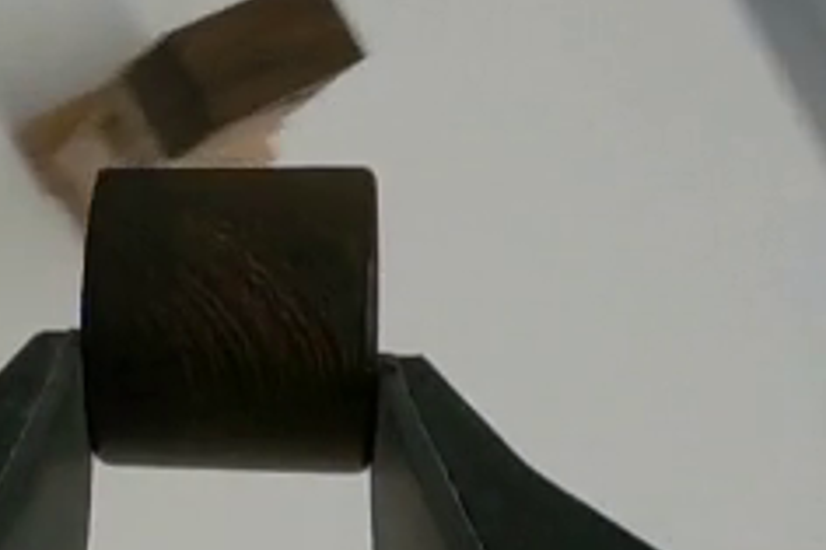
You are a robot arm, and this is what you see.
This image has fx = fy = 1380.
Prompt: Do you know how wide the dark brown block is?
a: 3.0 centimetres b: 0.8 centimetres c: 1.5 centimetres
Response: a: 3.0 centimetres

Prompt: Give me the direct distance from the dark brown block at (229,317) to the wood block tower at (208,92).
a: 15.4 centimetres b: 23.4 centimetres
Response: b: 23.4 centimetres

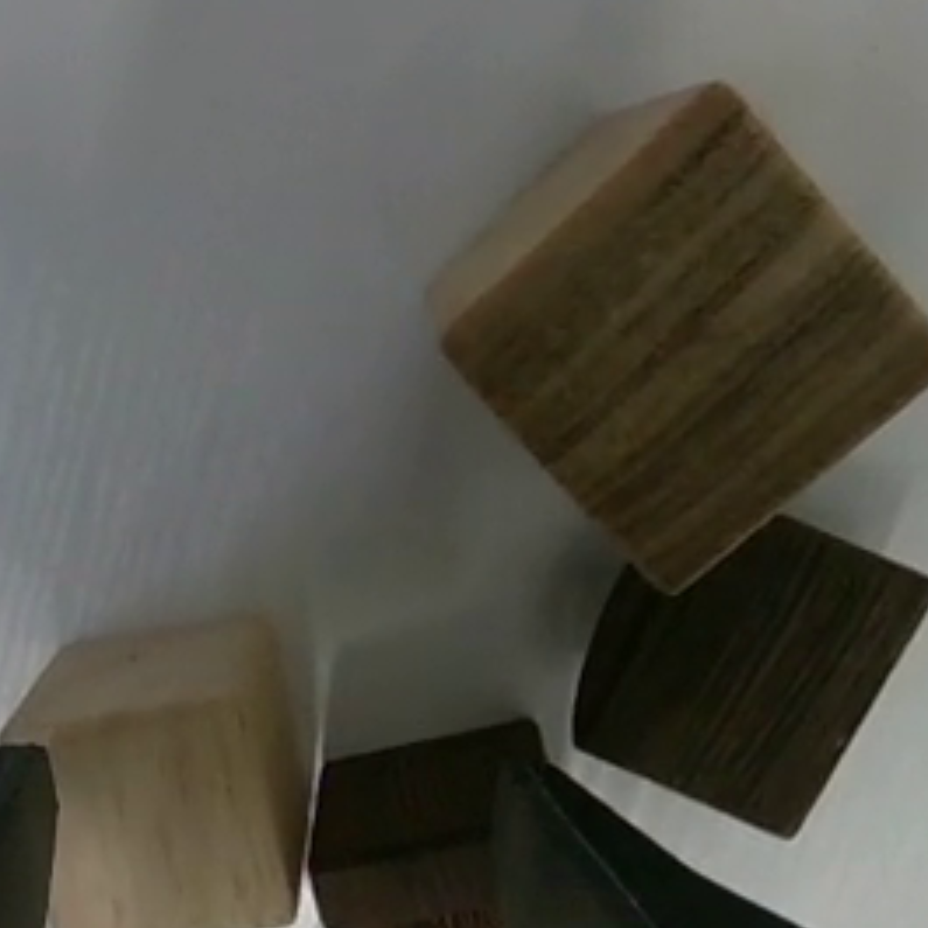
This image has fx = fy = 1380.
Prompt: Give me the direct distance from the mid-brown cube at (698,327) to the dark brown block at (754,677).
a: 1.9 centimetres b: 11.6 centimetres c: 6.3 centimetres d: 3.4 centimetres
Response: c: 6.3 centimetres

